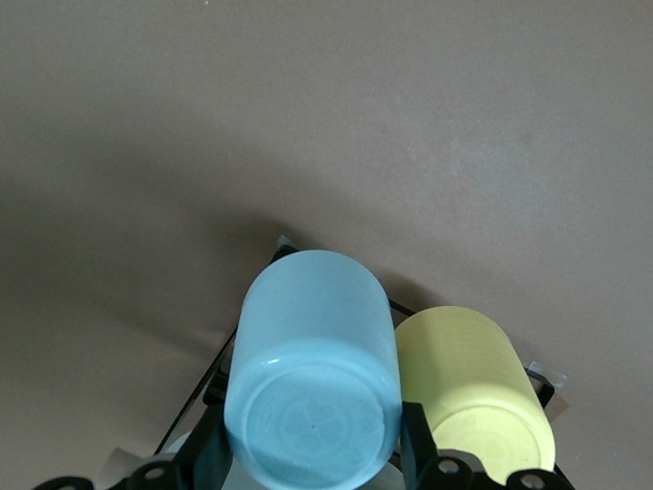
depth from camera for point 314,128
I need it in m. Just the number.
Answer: 0.300
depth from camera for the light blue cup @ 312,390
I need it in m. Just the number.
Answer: 0.136
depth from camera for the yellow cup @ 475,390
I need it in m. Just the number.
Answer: 0.177
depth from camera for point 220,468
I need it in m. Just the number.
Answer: 0.142
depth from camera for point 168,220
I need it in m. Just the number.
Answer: 0.314
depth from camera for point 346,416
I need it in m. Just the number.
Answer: 0.138
